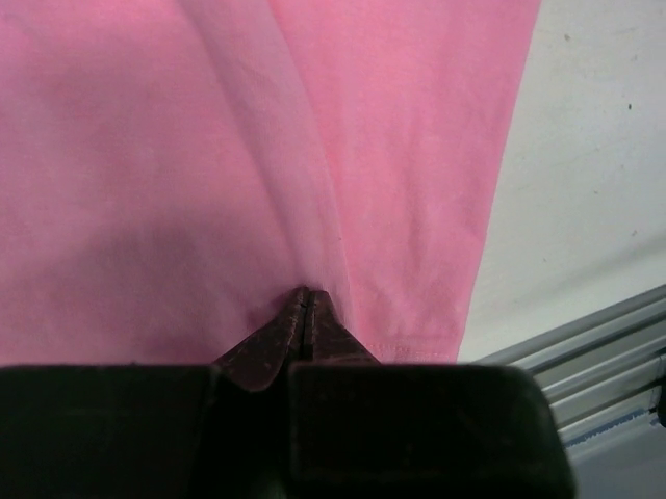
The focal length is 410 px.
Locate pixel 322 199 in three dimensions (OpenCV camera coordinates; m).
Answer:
(-0.001, -0.018, 0.135)

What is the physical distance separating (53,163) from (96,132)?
0.052 ft

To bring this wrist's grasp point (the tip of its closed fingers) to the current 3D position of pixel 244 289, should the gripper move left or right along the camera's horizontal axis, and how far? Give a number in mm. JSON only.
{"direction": "left", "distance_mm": 23}

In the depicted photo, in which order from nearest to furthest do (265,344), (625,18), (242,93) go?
1. (265,344)
2. (242,93)
3. (625,18)

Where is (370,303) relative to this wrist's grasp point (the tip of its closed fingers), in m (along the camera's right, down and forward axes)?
(0.023, 0.003, 0.011)

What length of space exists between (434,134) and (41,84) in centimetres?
11.6

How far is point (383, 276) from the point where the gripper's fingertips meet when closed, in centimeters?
3.0

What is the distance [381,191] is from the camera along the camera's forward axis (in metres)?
0.143

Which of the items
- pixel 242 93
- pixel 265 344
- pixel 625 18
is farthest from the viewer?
pixel 625 18

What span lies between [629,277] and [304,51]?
0.629 ft

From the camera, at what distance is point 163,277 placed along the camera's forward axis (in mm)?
137

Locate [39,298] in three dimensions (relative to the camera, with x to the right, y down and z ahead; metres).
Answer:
(-0.093, 0.015, 0.131)

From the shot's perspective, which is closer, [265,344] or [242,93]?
[265,344]

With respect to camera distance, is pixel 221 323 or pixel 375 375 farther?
pixel 221 323

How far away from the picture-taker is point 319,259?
0.471 feet

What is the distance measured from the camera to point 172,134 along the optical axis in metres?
0.119

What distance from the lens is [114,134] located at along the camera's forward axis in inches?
4.56

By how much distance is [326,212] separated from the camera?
0.137m

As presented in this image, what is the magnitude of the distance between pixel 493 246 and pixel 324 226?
2.99 inches

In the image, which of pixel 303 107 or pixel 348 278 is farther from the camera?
pixel 348 278

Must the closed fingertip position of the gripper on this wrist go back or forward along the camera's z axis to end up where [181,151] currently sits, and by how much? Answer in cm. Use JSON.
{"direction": "back", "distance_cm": 2.8}

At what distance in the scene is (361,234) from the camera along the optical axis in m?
0.148

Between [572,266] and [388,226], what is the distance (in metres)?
0.100

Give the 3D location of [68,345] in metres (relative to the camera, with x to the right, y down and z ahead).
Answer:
(-0.088, 0.032, 0.139)

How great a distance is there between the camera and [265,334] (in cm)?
10.0

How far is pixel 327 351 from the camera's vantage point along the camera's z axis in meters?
0.088

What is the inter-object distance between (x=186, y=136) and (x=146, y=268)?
0.046 metres
